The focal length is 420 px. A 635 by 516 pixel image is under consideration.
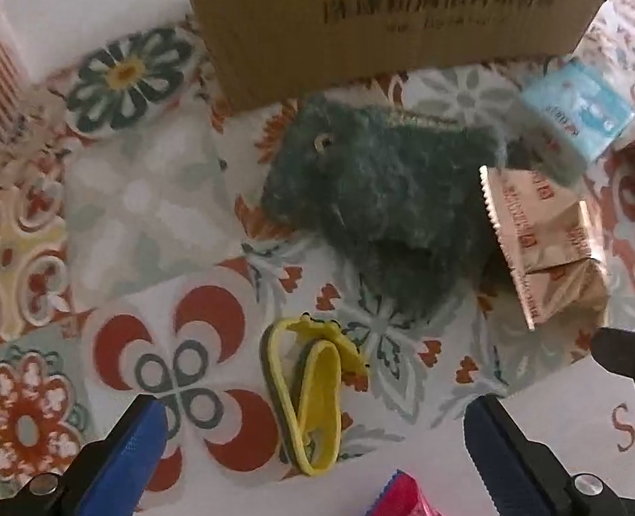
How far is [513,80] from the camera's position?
8.66 inches

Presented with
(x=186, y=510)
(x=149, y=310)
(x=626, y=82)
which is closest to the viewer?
(x=186, y=510)

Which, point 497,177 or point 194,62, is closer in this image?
point 497,177

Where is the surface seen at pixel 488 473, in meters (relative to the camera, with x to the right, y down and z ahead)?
(0.044, 0.053, 0.089)

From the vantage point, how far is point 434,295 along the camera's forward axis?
0.166 metres

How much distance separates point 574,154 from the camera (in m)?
0.174

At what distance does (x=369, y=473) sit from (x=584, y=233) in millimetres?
131

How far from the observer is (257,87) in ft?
0.648

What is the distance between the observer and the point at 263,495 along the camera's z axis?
0.153 meters

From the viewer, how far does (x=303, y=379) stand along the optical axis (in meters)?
0.146

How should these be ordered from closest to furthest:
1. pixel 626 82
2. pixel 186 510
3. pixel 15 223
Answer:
pixel 186 510, pixel 15 223, pixel 626 82

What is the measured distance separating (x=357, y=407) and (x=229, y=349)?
60mm

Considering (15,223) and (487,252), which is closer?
(487,252)

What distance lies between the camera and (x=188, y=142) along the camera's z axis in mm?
211

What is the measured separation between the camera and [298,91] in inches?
8.24

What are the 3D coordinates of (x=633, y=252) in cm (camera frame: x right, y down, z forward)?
(17.4, -0.7, 18.2)

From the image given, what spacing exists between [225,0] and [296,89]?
0.072m

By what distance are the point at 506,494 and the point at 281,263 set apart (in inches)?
5.29

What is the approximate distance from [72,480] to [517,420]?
0.169 meters

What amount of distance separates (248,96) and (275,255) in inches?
3.35

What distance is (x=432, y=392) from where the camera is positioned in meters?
0.165

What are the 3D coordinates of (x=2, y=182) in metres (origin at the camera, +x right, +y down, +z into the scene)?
(-0.206, -0.054, 0.213)

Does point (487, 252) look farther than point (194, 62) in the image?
No
